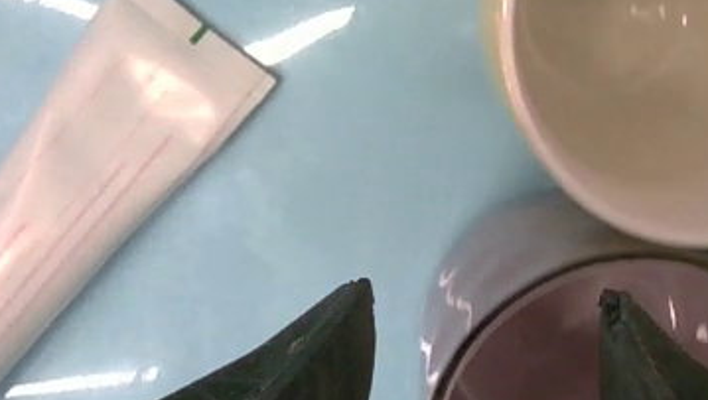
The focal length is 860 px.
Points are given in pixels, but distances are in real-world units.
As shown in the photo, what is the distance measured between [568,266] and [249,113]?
0.112 m

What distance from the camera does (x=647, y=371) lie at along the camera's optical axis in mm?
97

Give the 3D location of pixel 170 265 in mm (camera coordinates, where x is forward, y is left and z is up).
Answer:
(266, 52, -19)

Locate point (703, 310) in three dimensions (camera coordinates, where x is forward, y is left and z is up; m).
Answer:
(0.177, -0.076, -0.024)

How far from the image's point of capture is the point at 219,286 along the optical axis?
0.873ft

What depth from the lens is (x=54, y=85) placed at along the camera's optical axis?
0.813ft

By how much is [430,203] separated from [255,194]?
0.051 meters

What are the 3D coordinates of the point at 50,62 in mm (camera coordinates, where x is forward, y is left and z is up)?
(255, 82, 38)

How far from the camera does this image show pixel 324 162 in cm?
25.6

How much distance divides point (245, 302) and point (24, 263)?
6.0cm

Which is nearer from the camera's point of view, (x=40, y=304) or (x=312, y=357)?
(x=312, y=357)

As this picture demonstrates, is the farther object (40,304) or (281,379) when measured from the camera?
(40,304)

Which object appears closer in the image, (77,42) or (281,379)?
(281,379)

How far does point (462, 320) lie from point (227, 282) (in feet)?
0.326

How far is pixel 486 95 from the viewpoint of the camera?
24.8cm

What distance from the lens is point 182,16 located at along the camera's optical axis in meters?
0.245

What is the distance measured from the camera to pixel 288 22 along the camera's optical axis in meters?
0.248

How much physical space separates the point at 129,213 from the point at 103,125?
0.081ft

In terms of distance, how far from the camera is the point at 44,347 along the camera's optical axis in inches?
10.74

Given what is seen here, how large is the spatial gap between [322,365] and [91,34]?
0.539 feet

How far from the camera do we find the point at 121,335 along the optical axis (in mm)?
271
